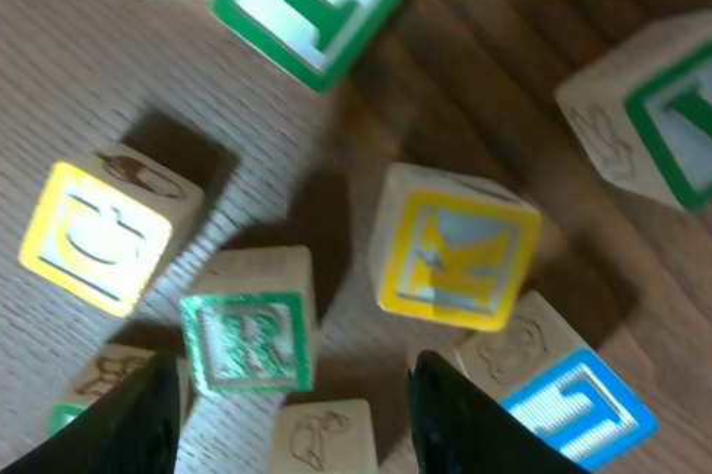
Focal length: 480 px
the blue cube seen at (x=579, y=408) distance (gripper tips): 0.074 metres
the plain wooden cube seen at (x=322, y=438) forward separation from fingertips along the approach axis: 0.024 metres
the plain wooden cube seen at (x=322, y=438) left/right of gripper: Right
TCP to the blurred green-lettered cube seen at (x=247, y=341) along tool axis: 0.019 metres
the blurred green-lettered cube seen at (x=247, y=341) L-R distance from jaws: Left by 0.009 metres
